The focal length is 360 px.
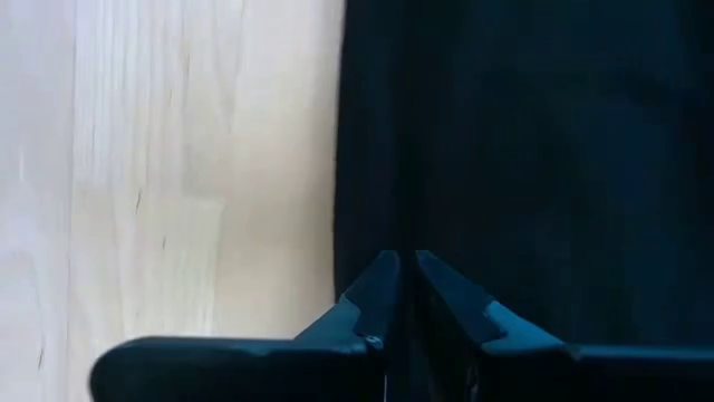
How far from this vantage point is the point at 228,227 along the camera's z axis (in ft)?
0.37

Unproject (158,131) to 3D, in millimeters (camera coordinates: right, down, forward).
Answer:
(-60, -22, 107)

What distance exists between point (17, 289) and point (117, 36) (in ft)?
0.28

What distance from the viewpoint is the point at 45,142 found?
107mm

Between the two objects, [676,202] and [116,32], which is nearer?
[116,32]

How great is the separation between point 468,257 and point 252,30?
9.9 centimetres

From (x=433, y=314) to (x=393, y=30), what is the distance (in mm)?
86

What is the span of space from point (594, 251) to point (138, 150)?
6.24 inches

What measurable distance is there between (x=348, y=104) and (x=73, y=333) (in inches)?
4.62

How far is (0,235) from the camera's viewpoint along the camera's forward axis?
0.11 metres

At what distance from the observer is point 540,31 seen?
123 millimetres

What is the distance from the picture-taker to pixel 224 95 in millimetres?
106

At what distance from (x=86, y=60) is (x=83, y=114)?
0.60 inches

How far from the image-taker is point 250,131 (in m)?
0.11

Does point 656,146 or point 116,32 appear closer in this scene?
point 116,32

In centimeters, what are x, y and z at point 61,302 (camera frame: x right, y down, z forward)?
(-9.7, 3.2, 11.6)

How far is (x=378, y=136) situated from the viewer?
0.12m

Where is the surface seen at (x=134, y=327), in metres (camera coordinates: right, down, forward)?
(-0.075, 0.041, 0.118)

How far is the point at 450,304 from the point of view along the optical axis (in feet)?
0.23

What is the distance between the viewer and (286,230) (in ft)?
0.37
